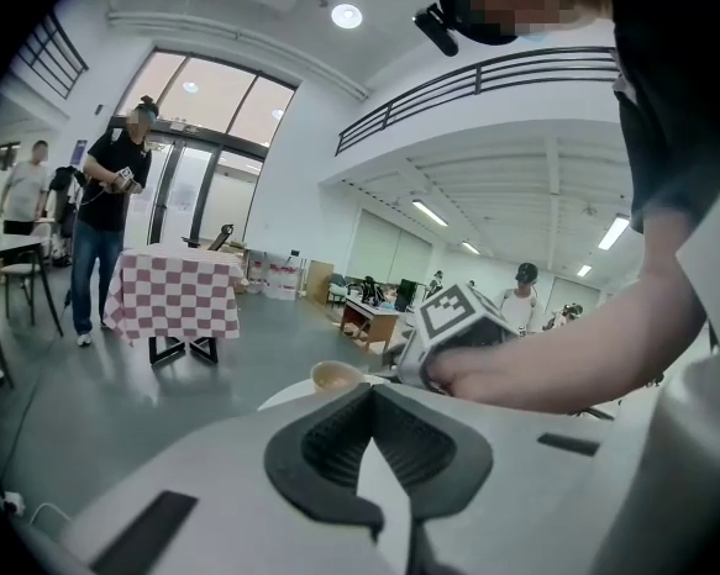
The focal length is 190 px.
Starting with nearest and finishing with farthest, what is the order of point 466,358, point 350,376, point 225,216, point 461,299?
point 466,358, point 461,299, point 350,376, point 225,216

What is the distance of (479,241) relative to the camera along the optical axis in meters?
4.680

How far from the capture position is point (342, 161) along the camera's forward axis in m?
2.968

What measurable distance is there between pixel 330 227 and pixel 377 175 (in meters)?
1.488

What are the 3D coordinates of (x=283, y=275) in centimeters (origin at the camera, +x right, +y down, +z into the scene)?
(-129.0, -20.3, 304.2)

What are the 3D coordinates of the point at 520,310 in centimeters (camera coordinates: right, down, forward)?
(142.6, 19.3, 132.3)

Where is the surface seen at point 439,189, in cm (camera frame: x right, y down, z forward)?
(138.7, -177.2, 295.8)

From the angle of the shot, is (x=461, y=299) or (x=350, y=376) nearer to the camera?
(x=461, y=299)

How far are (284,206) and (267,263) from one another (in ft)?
3.966

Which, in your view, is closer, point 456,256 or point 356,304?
point 356,304

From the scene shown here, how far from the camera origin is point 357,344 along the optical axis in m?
2.216

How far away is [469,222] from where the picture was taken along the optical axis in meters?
3.852

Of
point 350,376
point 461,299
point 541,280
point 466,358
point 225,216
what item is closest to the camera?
point 466,358

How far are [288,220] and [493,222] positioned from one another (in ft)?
13.924

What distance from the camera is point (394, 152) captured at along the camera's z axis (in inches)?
78.44

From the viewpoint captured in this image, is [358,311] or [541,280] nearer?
[358,311]

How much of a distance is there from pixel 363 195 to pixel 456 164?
253.6 centimetres

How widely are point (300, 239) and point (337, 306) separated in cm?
162.5

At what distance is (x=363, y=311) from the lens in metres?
2.096

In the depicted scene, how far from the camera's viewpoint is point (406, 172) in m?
2.586

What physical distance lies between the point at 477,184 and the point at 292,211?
3.334 meters

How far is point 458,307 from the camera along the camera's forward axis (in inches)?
6.63

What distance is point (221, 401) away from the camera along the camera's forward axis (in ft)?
2.823
